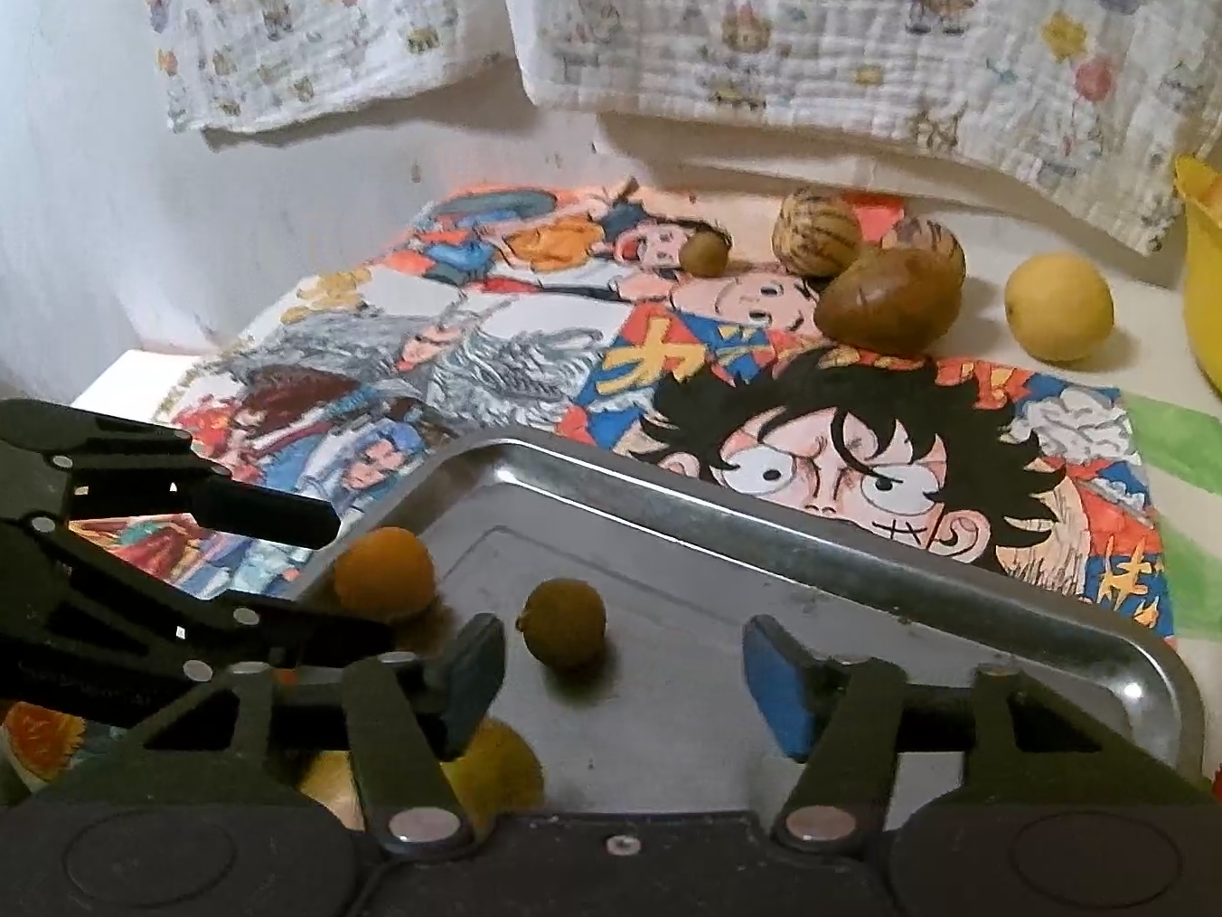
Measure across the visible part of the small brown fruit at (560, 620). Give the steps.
True size: about 2.9 cm
Edges: (560, 579), (560, 671)
Size in the image = 671 - 579 = 92 px
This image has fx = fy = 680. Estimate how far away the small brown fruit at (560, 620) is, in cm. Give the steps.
Depth = focal length * true size / size in the image = 680 * 2.9 / 92 = 21.4 cm
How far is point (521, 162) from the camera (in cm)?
50.5
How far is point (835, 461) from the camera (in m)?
0.263
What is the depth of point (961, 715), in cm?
7.9
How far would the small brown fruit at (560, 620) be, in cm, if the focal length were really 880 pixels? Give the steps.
Depth = focal length * true size / size in the image = 880 * 2.9 / 92 = 27.7 cm
